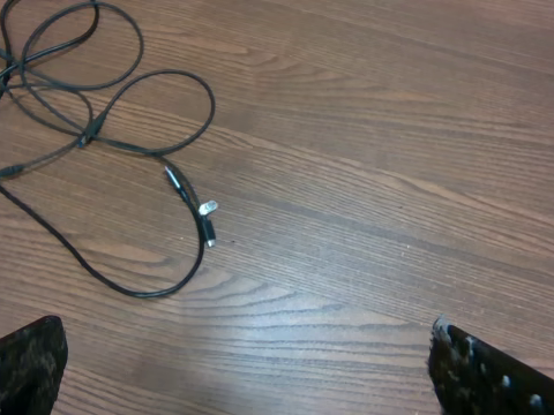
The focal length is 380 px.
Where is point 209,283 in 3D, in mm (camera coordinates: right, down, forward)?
(-68, 75, 371)

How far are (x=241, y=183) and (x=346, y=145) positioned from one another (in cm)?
13.4

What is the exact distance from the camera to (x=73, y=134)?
0.402 meters

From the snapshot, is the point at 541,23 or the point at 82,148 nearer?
the point at 82,148

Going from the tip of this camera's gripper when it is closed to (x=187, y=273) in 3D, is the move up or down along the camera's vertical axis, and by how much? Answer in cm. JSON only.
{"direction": "down", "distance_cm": 3.3}

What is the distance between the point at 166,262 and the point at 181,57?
0.259 meters

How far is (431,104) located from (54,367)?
0.501 metres

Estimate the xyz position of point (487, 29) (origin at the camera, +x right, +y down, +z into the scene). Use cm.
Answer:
(29.9, -25.4, 54.8)

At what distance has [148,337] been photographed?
34.5 cm

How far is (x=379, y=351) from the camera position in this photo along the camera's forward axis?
37.2 cm

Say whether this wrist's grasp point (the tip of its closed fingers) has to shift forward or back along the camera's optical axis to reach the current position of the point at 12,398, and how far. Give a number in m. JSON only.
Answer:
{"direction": "back", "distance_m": 0.021}

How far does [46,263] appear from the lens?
1.162 ft

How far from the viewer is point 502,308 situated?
1.330ft

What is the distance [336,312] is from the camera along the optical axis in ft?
1.243

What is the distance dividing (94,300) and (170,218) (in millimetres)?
108

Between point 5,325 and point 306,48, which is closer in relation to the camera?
point 5,325

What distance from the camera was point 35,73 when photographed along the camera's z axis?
42.4cm

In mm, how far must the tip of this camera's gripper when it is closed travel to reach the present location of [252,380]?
282

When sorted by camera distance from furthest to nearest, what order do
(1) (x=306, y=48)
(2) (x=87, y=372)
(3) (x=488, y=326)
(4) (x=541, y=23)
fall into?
(4) (x=541, y=23) → (1) (x=306, y=48) → (3) (x=488, y=326) → (2) (x=87, y=372)

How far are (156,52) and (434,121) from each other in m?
0.357

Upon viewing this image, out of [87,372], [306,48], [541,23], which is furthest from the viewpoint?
[541,23]

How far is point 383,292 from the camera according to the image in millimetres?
393

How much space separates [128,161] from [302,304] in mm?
241

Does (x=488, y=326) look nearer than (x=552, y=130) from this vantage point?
Yes

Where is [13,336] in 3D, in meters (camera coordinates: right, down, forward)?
(-0.056, 0.027, 0.075)

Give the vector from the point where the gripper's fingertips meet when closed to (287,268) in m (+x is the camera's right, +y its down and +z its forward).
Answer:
(0.018, 0.028, 0.293)

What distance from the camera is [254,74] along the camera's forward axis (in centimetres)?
46.6
